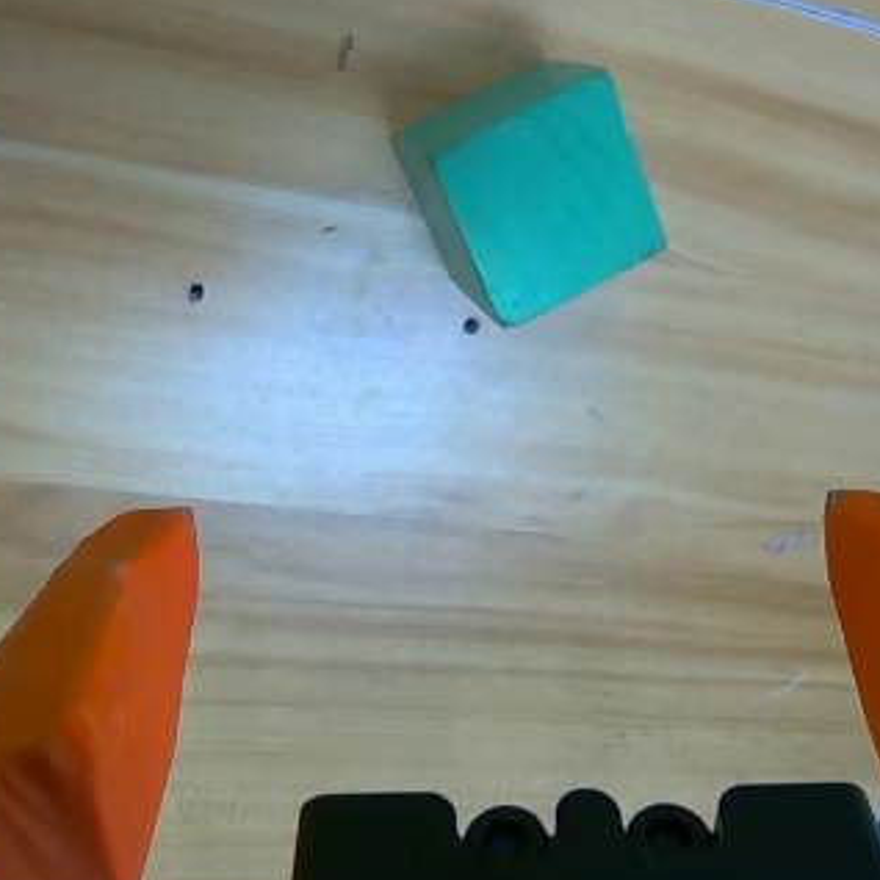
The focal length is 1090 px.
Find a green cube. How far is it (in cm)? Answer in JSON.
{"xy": [532, 186], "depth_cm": 22.0}
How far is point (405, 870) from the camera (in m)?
0.075
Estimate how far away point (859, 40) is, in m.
0.267
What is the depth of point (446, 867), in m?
0.076
